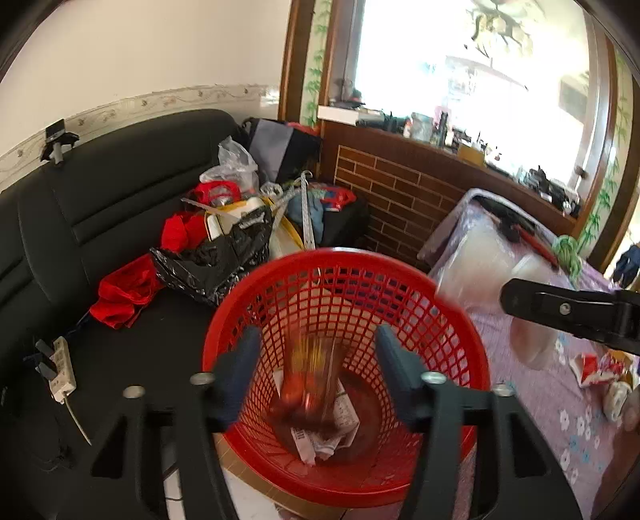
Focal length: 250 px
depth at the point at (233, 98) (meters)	1.04
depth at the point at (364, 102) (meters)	1.00
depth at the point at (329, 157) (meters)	1.07
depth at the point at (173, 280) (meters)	0.59
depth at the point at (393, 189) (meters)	0.94
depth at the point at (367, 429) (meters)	0.23
